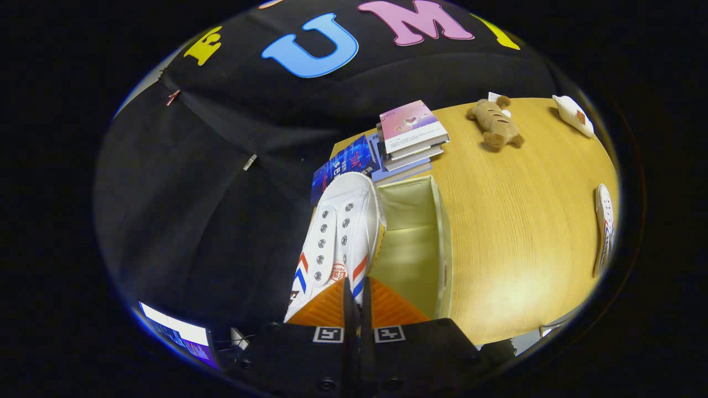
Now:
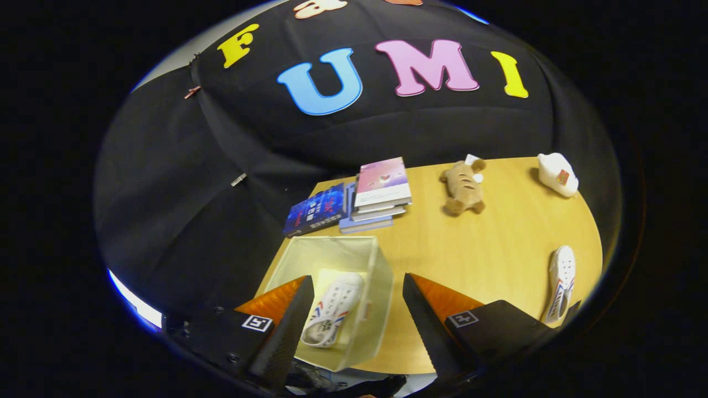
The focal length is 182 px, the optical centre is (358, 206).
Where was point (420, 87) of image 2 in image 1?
[419, 37]
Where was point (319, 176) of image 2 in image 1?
[334, 137]
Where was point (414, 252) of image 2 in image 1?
[464, 195]
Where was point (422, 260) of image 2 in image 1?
[476, 202]
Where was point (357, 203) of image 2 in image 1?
[388, 150]
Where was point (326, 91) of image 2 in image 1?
[319, 53]
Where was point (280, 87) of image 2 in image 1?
[268, 61]
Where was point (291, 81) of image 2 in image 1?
[278, 53]
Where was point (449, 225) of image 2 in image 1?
[493, 161]
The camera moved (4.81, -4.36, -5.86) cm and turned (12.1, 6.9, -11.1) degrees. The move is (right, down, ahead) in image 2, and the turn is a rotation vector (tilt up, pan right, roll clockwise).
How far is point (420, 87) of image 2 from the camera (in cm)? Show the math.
Same point in image 1: (419, 37)
Lens distortion: too large to triangulate
Estimated depth: about 50.9 cm
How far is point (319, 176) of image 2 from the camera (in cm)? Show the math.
Same point in image 1: (334, 137)
Lens distortion: too large to triangulate
Estimated depth: about 95.8 cm
